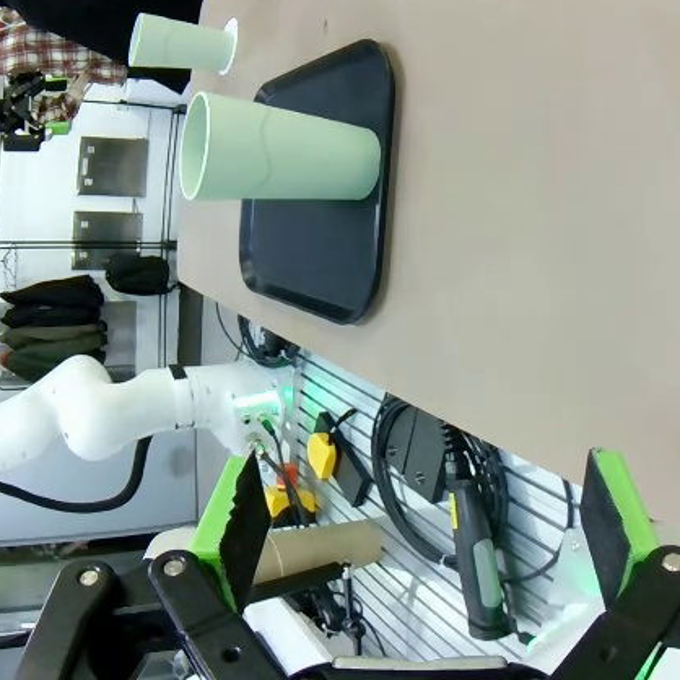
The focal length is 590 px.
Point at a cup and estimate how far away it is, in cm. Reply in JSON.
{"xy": [246, 150], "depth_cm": 42.1}
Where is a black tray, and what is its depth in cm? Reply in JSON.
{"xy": [311, 252], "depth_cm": 61.4}
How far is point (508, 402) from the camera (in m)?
0.387
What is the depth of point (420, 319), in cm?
46.4
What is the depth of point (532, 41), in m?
0.359
